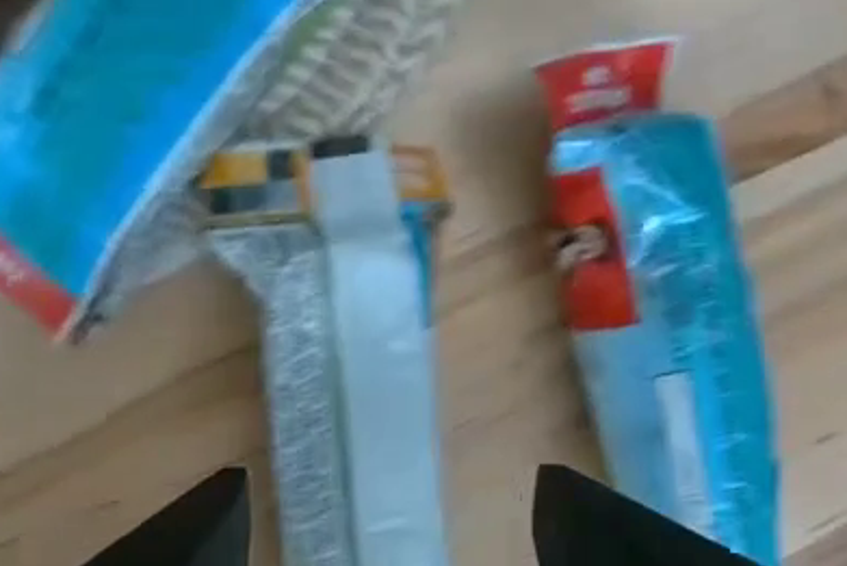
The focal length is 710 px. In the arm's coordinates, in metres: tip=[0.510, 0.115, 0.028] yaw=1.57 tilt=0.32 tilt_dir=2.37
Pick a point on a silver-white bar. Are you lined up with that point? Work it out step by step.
Silver-white bar: pixel (354, 449)
Where the gripper would land: (375, 478)
Offset right in the image ≈ -0.003 m
Offset up in the image ≈ 0.005 m
Image right, in the arm's axes = (cos(yaw), sin(yaw)) = (cos(1.57), sin(1.57)) = (0.001, 1.000)
Image up, in the arm's axes = (-sin(yaw), cos(yaw)) = (-1.000, 0.001)
Move = offset right × image right + offset up × image up = -0.003 × (0.001, 1.000) + 0.005 × (-1.000, 0.001) = (-0.005, -0.003) m
Goal = tip + move = (0.510, 0.115) + (-0.005, -0.003) = (0.505, 0.112) m
Length of the move = √((-0.005)² + (-0.003)²) = 0.006 m
Lined up (within 0.02 m)? 0.006 < 0.02, so yes
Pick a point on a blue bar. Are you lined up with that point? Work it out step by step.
Blue bar: pixel (670, 326)
Where the gripper would land: (375, 478)
Offset right in the image ≈ 0.053 m
Offset up in the image ≈ 0.024 m
Image right, in the arm's axes = (cos(yaw), sin(yaw)) = (cos(1.57), sin(1.57)) = (0.001, 1.000)
Image up, in the arm's axes = (-sin(yaw), cos(yaw)) = (-1.000, 0.001)
Move = offset right × image right + offset up × image up = 0.053 × (0.001, 1.000) + 0.024 × (-1.000, 0.001) = (-0.024, 0.053) m
Goal = tip + move = (0.510, 0.115) + (-0.024, 0.053) = (0.486, 0.168) m
Length of the move = √((-0.024)² + 0.053²) = 0.058 m
Lined up (within 0.02 m)? 0.058 ≥ 0.02, so no
